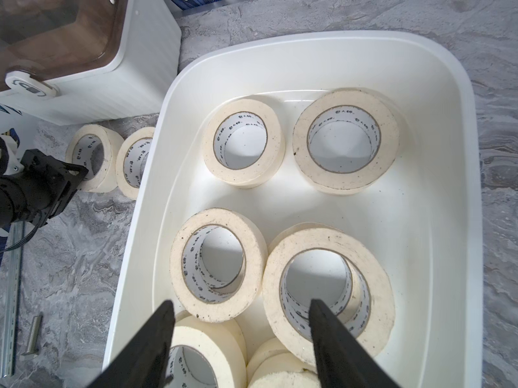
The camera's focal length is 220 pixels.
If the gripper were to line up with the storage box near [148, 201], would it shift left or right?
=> Left.
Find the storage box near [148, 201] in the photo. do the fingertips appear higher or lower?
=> Lower.
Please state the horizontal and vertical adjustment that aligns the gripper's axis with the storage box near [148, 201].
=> Left by 12.8 cm; down by 5.3 cm.
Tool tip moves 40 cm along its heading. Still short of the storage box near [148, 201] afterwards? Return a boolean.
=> False
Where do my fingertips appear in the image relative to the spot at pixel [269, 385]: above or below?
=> Above.
